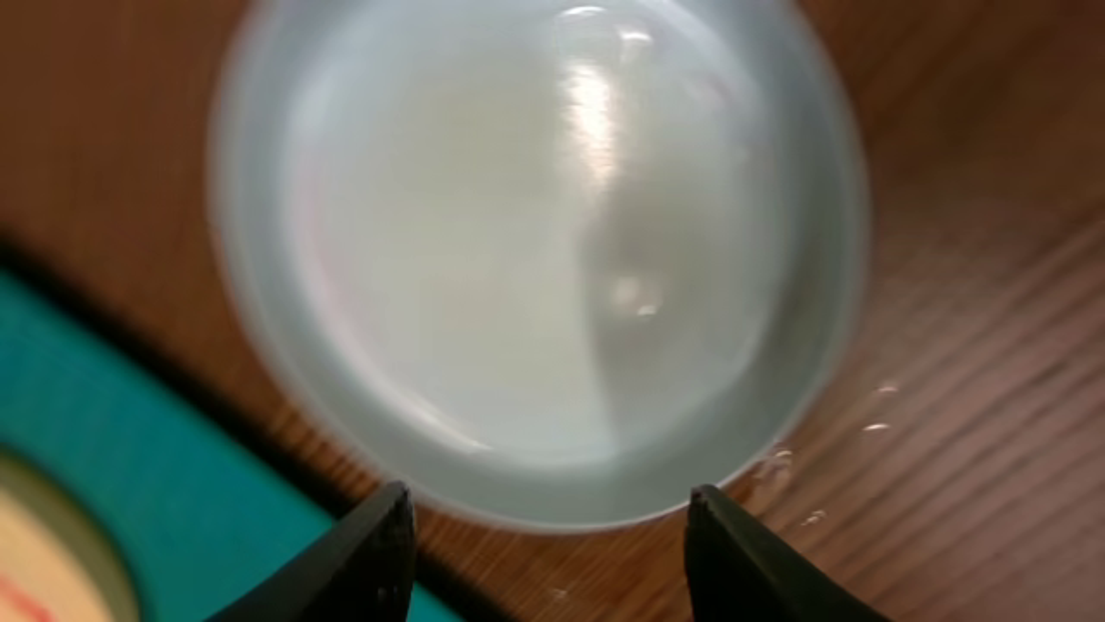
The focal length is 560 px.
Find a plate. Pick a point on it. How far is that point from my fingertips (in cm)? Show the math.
Where the fingertips would meet: at (546, 515), depth ≈ 9.5 cm
Plate: at (544, 244), depth ≈ 18.6 cm
Ahead = object depth - fingertip depth = 18.6 - 9.5 = 9.1 cm
Right of the fingertips ≈ -0.1 cm
Down from the fingertips ≈ -5.6 cm
Total distance = √(ahead² + right² + down²) = √(9.1² + (-0.1)² + (-5.6)²) = 10.7 cm
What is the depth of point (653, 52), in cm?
15.8
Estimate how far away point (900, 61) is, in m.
0.14
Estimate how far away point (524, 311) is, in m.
0.20
